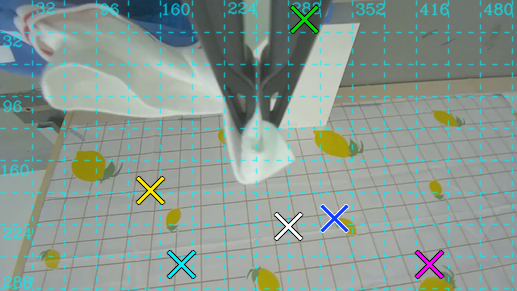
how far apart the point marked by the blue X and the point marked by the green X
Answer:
57.1 centimetres
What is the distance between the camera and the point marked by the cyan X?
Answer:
53.3 centimetres
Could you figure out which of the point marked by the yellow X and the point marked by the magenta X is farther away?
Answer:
the point marked by the yellow X
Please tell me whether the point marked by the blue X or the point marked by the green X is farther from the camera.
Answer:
the point marked by the blue X
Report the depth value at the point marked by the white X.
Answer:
57.2 centimetres
